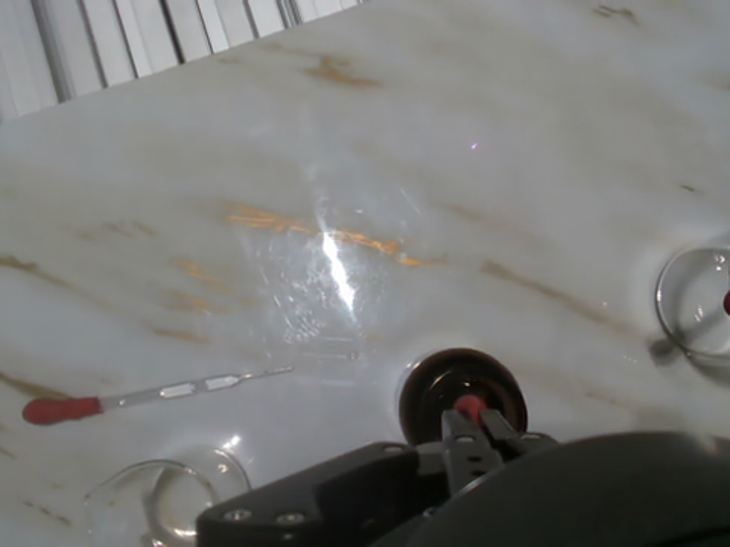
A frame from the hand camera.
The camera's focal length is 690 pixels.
Q1. Where along the depth axis is pixel (669, 60), counting from the camera?
A1. 39.5 cm

Q2. Can you estimate how far pixel (491, 108) is from pixel (155, 37)?
A2. 19.9 cm

Q3. More than 19 cm between the camera and pixel (245, 251)? Write 1 for yes and 0 for no.
A3. 1

Q4. Pixel (491, 108) is how far from the camera?
A4. 39.3 cm

Q5. How far away from the viewer does pixel (155, 37) sit?
A5. 40.1 cm

Q6. How far is pixel (41, 67) from where the picture was taken?
A6. 40.0 cm

Q7. How far is pixel (41, 67) from pixel (587, 134)?
A7. 31.6 cm

Q8. From this vantage point, how far off is pixel (587, 134)?
A8. 39.0 cm

